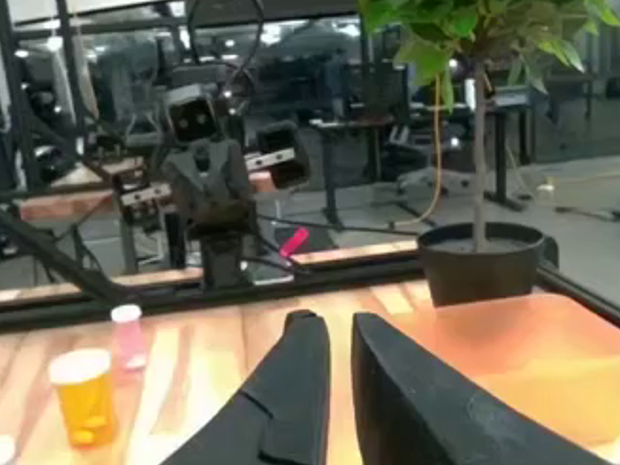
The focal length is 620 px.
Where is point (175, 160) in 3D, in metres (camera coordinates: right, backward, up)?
(-0.129, -0.587, 0.069)

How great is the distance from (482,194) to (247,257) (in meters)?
0.314

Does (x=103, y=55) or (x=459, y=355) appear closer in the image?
(x=459, y=355)

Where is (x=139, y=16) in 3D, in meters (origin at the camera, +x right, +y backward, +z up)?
(-1.260, -4.528, 1.593)

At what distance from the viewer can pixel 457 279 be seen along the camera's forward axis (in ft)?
1.836

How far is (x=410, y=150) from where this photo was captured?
15.893 feet

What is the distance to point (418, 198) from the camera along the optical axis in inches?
186.42

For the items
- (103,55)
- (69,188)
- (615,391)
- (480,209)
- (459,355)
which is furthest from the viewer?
(103,55)

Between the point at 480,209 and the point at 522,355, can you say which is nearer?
the point at 522,355

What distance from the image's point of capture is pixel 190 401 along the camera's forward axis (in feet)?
1.743

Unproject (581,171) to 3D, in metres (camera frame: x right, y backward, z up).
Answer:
(2.052, -4.753, 0.460)

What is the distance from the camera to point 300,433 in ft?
0.215

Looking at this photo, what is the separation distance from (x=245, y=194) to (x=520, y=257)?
0.255 m

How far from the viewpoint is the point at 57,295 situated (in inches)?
30.68

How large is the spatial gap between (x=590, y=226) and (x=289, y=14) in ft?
8.476

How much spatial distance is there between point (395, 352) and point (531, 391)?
1.151 feet

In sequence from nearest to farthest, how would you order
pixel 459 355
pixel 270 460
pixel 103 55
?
pixel 270 460 < pixel 459 355 < pixel 103 55

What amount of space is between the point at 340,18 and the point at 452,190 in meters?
1.551

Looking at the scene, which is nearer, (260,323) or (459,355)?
(459,355)

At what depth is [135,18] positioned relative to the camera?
4.532 meters

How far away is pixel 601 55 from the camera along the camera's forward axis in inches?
181.11

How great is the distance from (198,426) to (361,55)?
4465mm

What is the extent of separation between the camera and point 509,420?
68mm
